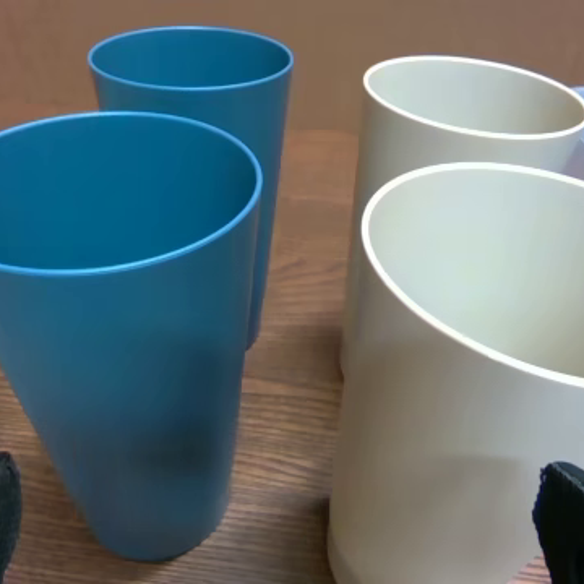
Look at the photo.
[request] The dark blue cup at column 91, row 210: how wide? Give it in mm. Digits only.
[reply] 76
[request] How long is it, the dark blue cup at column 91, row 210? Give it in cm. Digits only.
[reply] 14
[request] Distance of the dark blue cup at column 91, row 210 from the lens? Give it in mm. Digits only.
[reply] 188
